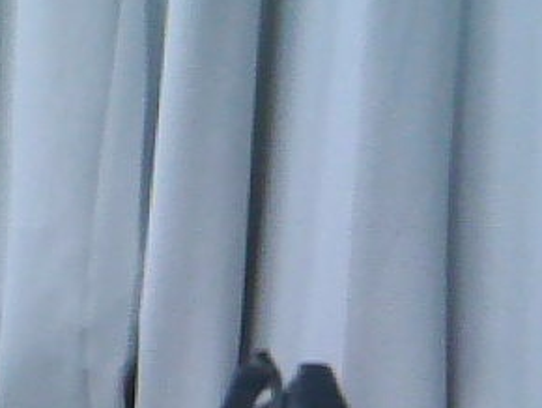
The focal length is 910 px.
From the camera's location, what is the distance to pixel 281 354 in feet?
2.31

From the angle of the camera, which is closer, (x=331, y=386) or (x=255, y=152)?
(x=331, y=386)

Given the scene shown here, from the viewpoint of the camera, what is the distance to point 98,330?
2.289 feet

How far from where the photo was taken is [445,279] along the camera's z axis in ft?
2.21

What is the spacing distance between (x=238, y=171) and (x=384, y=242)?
12.2 cm

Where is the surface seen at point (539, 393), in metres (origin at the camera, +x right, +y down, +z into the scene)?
(0.191, 0.135, 0.655)

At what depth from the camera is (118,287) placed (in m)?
0.70

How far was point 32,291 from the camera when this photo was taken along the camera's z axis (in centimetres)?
70.3

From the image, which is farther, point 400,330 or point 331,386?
point 400,330

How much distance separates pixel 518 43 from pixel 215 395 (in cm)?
34.2

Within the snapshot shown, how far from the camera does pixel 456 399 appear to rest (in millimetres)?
680

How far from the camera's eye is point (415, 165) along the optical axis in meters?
0.66

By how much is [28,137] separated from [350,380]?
0.989 ft

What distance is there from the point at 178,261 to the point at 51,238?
0.10m

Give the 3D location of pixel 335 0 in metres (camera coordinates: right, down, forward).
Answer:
(0.047, -0.149, 0.669)

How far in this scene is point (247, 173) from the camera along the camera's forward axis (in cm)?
69.8

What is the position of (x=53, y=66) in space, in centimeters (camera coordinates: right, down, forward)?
(-16.4, -10.4, 69.0)

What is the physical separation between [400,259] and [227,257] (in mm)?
131

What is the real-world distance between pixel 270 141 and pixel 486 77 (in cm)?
17.1

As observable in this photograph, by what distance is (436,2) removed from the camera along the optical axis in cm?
64.9

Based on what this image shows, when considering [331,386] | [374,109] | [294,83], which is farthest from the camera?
[294,83]

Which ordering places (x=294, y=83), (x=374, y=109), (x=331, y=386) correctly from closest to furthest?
(x=331, y=386) < (x=374, y=109) < (x=294, y=83)

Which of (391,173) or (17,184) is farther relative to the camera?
(17,184)
